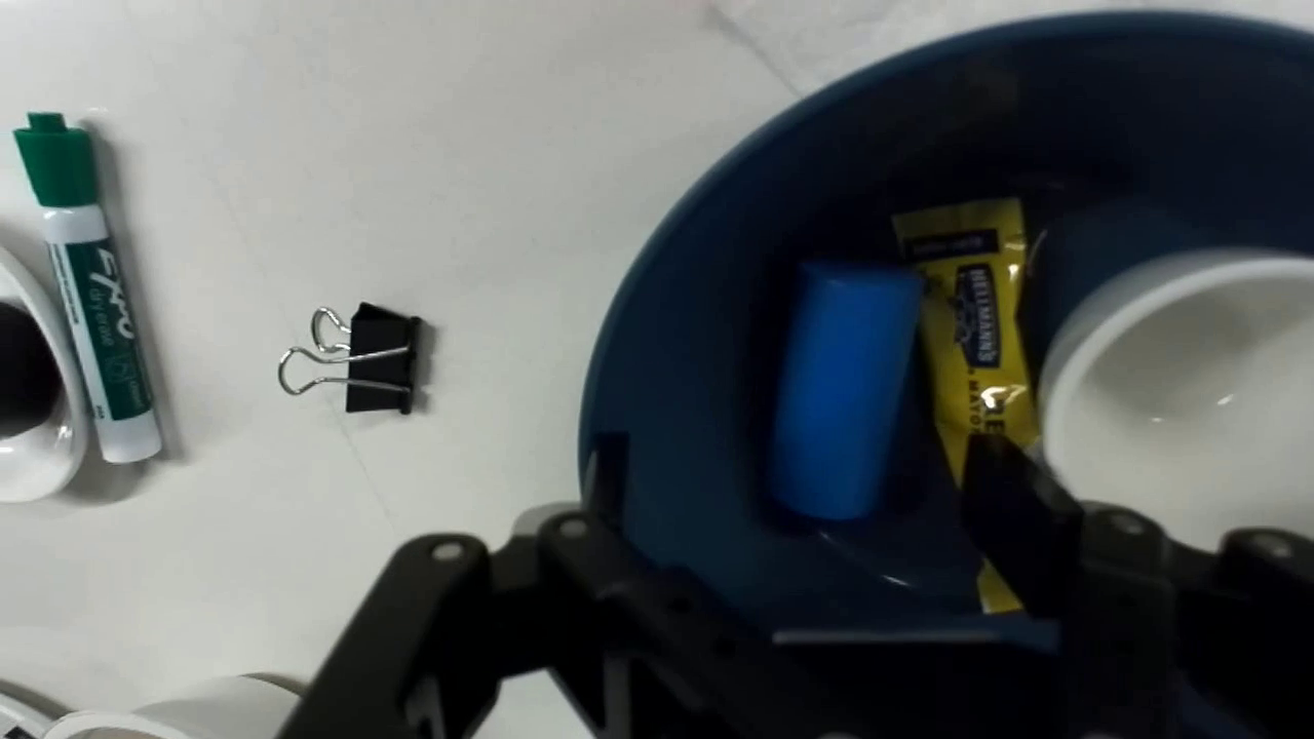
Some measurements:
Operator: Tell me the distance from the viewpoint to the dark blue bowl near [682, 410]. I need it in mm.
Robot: 184
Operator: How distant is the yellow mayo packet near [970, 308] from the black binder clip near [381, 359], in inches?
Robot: 6.7
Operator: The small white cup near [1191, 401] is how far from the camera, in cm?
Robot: 18.3
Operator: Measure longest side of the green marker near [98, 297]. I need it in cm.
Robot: 12.0
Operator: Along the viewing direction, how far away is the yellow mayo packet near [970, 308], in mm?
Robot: 178
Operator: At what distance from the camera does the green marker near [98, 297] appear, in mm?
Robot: 253
